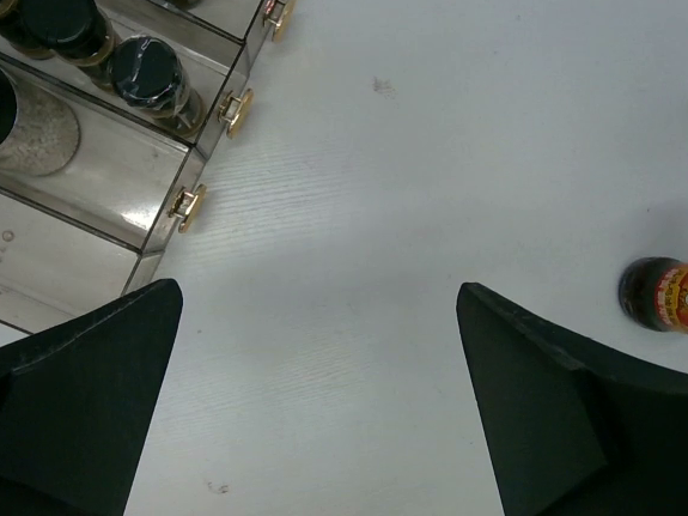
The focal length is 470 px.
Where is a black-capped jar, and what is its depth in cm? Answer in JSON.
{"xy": [151, 79], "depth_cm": 26.5}
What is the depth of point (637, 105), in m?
0.425
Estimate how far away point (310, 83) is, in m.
0.385
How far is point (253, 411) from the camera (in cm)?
37.9
